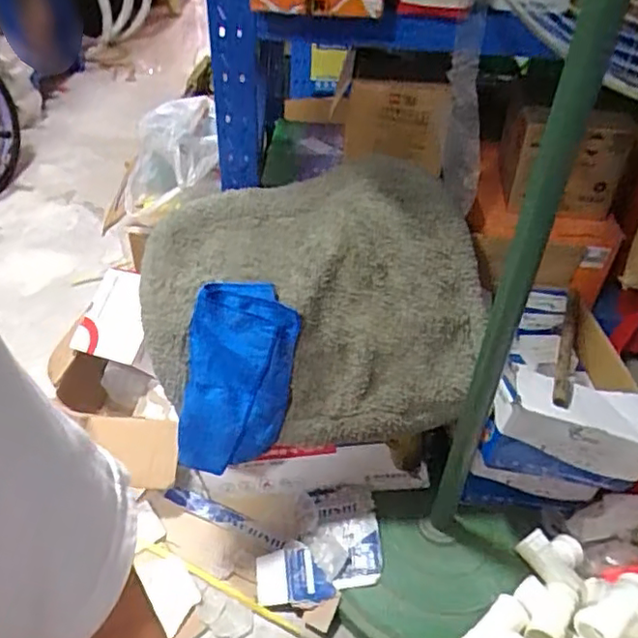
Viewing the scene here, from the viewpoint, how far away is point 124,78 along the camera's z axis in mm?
2141

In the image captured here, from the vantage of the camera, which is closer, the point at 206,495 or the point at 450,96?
the point at 450,96

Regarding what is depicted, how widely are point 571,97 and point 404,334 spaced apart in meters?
0.454

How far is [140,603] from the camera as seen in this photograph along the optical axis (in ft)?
1.114

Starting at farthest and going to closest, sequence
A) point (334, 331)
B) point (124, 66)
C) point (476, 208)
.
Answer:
point (124, 66) > point (476, 208) > point (334, 331)

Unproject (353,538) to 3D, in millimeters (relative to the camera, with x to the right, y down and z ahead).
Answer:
(60, 381, 1061)

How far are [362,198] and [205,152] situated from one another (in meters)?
0.414

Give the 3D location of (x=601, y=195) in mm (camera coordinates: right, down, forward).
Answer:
(513, -224, 1110)

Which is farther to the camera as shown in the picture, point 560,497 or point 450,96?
point 560,497

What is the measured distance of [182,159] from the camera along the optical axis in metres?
1.186

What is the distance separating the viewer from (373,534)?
41.61 inches

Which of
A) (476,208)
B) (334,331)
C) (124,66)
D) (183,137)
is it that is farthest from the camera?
(124,66)

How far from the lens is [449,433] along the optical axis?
3.393 feet

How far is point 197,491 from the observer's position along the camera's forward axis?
3.715 feet

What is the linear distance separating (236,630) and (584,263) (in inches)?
35.75

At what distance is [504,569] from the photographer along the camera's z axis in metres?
1.015

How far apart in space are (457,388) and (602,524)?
1.209 feet

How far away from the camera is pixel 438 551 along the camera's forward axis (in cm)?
105.0

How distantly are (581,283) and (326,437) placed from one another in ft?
1.889

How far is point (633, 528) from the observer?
1032 mm

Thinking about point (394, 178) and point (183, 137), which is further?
point (183, 137)

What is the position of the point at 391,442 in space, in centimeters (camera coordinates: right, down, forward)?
(12.2, 20.6, 102.4)

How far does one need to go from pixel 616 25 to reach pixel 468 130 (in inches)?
21.29
